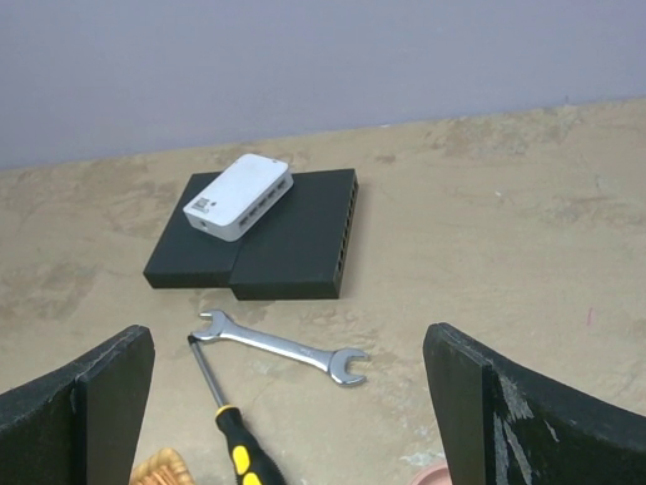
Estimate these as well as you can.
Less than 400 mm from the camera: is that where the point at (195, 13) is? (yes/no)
No.
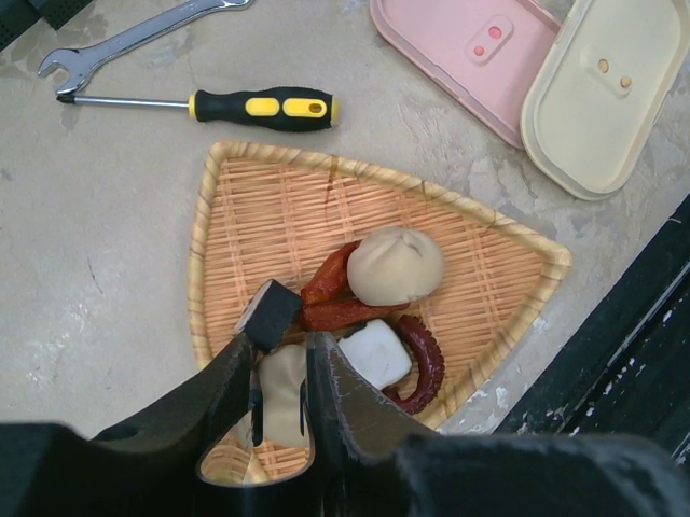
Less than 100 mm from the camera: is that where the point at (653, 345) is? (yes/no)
No.
